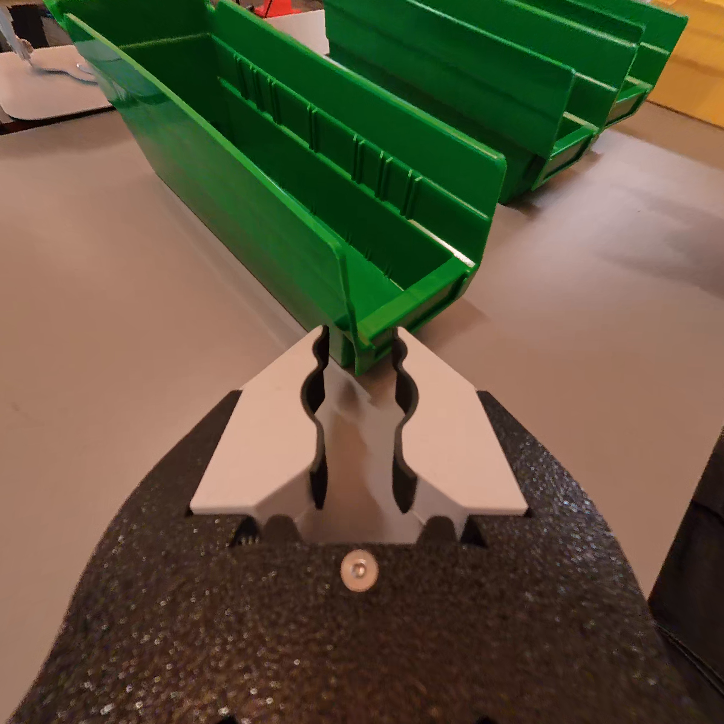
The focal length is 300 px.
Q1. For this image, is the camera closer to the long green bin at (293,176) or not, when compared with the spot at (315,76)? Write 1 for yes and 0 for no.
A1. 0

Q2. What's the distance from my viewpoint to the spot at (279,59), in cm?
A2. 20.2

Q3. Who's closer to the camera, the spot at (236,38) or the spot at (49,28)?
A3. spot at (236,38)

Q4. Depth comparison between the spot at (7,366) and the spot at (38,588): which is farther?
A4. spot at (7,366)

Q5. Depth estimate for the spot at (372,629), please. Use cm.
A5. 4.4

